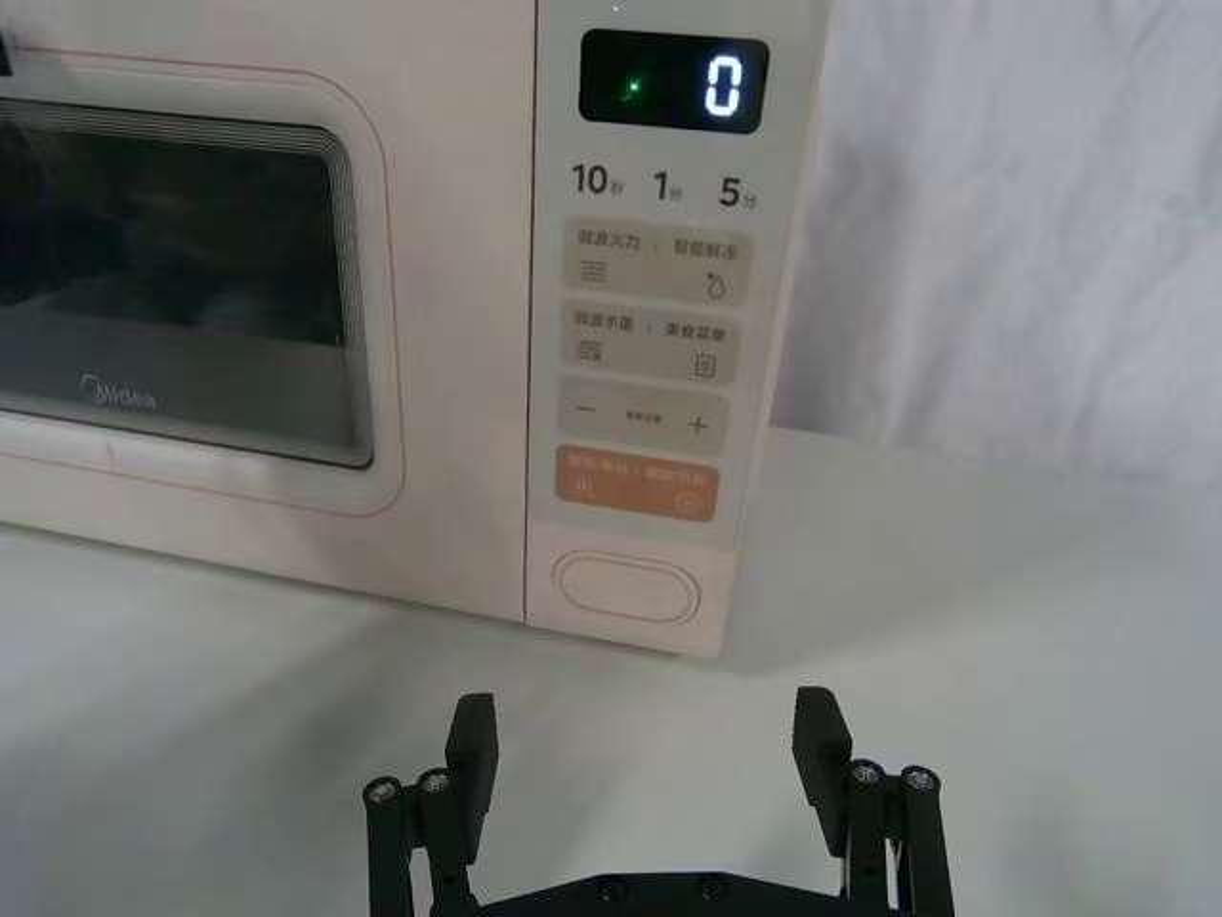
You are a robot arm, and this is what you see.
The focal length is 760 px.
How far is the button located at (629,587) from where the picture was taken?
It's 29.2 cm away.

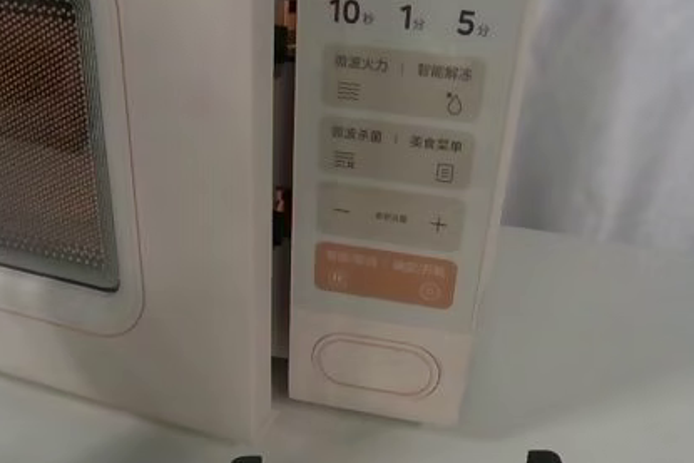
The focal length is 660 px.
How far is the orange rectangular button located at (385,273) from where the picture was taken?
It's 27.2 cm away.

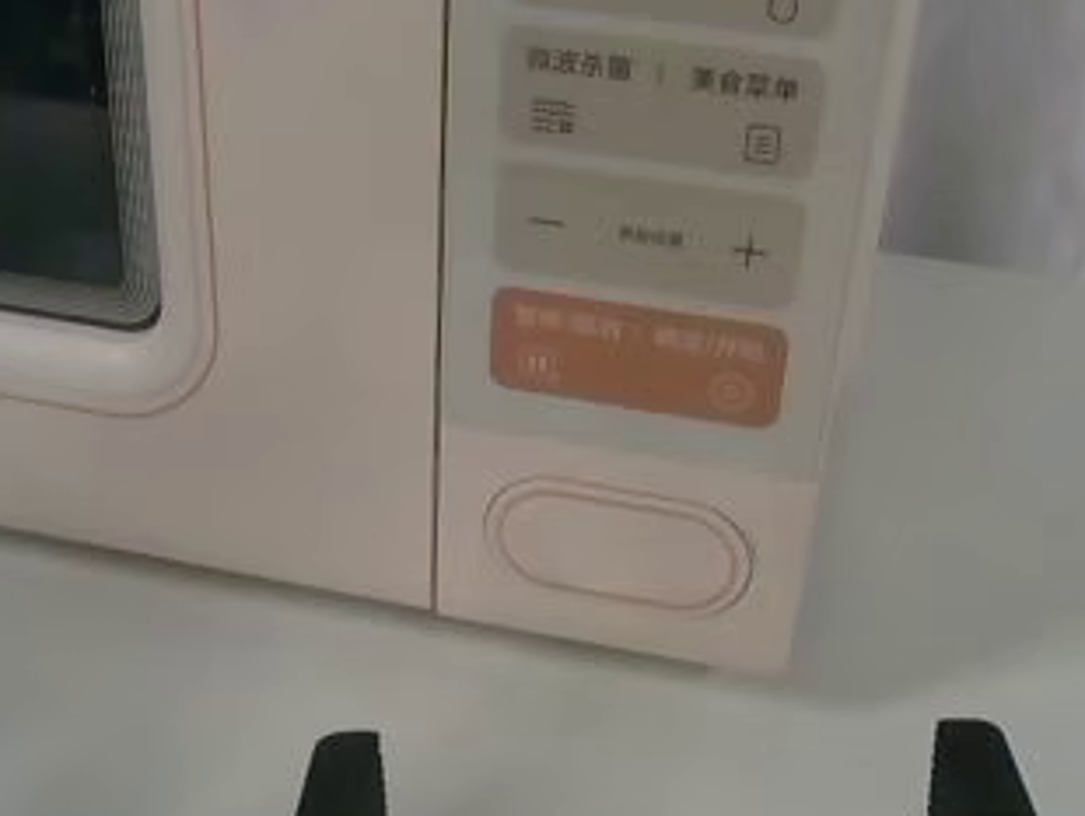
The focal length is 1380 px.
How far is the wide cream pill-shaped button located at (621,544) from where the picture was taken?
It's 29.4 cm away.

